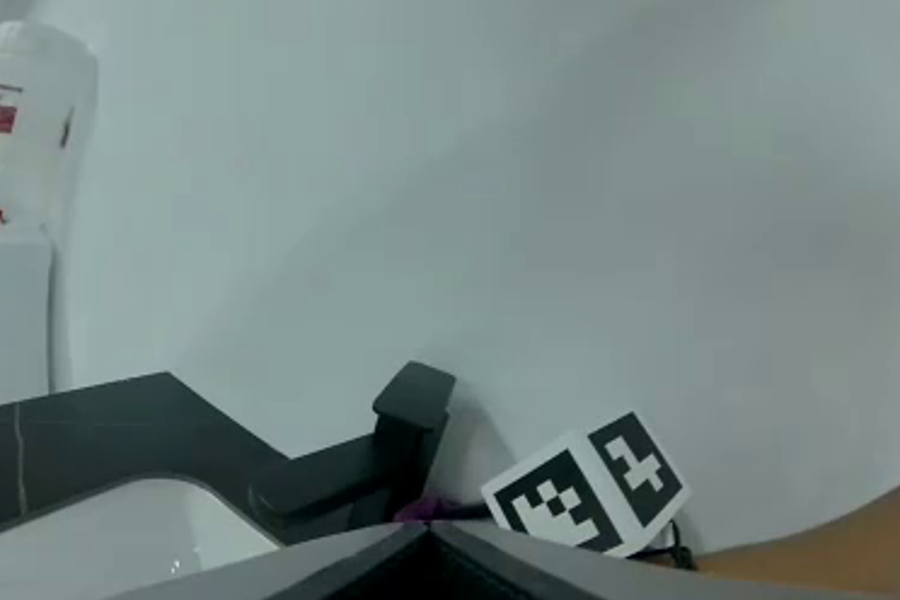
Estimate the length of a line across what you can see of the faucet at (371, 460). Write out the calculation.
Real span ≈ 12.7 cm
Endpoints: (281, 528), (446, 406)
Span in pixels = √((446 − 281)² + (528 − 406)²) = 205 px
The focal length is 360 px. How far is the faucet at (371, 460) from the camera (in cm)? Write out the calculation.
Distance from the camera = focal length × real span ÷ span in pixels = 360 × 12.7 ÷ 205 = 22.3 cm
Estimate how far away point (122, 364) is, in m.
0.55
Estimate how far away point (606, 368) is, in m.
0.28
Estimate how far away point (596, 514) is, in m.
0.16
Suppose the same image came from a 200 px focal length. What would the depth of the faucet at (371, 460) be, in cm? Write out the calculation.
Distance from the camera = focal length × real span ÷ span in pixels = 200 × 12.7 ÷ 205 = 12.4 cm
